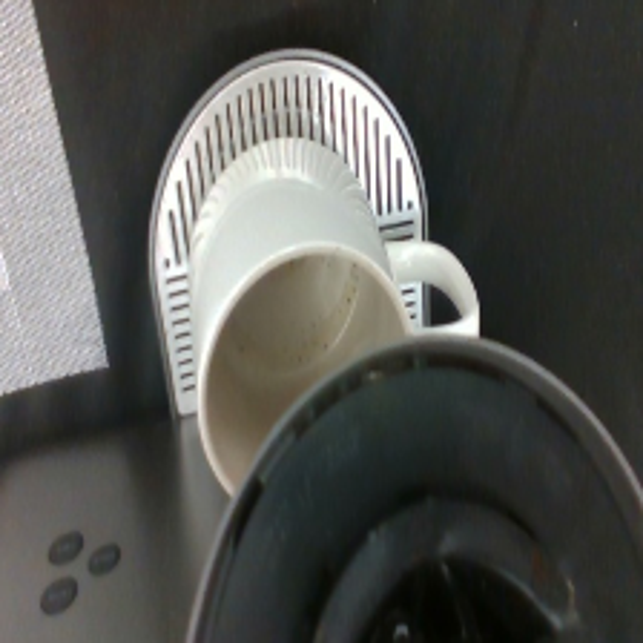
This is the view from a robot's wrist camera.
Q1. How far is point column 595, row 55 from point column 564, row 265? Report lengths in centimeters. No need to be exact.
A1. 9 cm

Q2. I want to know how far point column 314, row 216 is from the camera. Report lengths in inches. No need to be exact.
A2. 12 in

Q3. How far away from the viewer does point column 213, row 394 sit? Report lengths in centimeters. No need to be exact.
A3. 31 cm

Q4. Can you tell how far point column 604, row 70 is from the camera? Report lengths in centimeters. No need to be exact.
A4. 40 cm

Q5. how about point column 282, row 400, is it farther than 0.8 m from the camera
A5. no

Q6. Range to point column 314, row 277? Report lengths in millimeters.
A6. 377 mm

